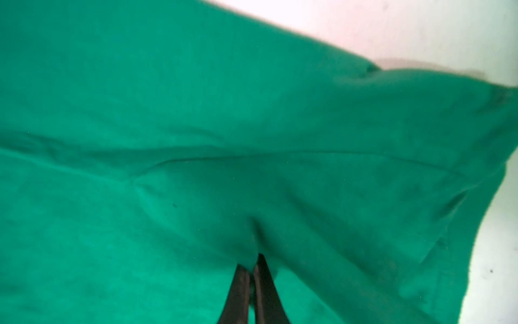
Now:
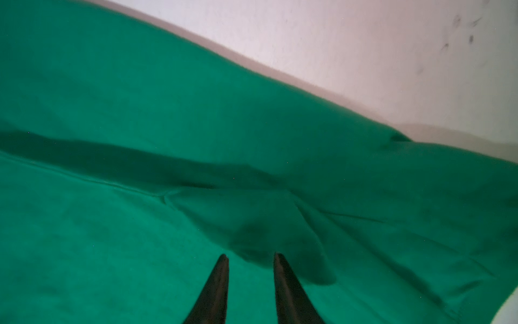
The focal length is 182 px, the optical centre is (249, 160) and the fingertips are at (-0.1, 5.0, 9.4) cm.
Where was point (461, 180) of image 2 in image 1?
[436, 102]
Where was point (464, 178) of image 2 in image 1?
[438, 99]
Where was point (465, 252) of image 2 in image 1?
[447, 166]
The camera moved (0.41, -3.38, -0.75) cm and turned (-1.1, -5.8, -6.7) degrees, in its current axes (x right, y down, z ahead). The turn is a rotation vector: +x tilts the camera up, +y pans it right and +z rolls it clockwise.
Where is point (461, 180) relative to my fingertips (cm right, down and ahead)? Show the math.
Same point in image 1: (436, 102)
Lens distortion: small, but non-square pixels can throw off triangulation
Depth by eye: about 11.2 cm
Right of the camera = (x - centre x) * depth / focal length = (461 - 249) * 11.2 / 182 = 13.0 cm
Down from the camera = (y - centre y) * depth / focal length = (180 - 160) * 11.2 / 182 = 1.2 cm
Offset = (right, down, depth) - fingertips = (13.0, 1.2, 11.2) - (-0.1, 5.0, 9.4) = (13.1, -3.8, 1.8) cm
Between the fingers? no
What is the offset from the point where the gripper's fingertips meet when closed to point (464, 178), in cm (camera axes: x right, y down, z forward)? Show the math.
Same point in image 1: (438, 99)
Lens distortion: small
Without the rotation = (438, 99) rotated by (1.1, 5.8, 6.7) degrees = (490, 114)
Parallax in y = 114 - 178 = -64 px
Pixels from centre = 114 - 160 = -46 px
Depth = (focal length * move down - pixels from centre * move ahead) / parallax = (182 * (-3.38) - (-46) * (-0.75)) / (-64) = (-615.16 - 34.5) / (-64) = -649.66 / (-64) = 10.2 cm
Right of the camera = (x - centre x) * depth / focal length = (464 - 249) * 10.2 / 182 = 12.0 cm
Down from the camera = (y - centre y) * depth / focal length = (178 - 160) * 10.2 / 182 = 1.0 cm
Offset = (right, down, depth) - fingertips = (12.0, 1.0, 10.2) - (-0.1, 5.0, 9.4) = (12.1, -4.0, 0.8) cm
Between the fingers? no
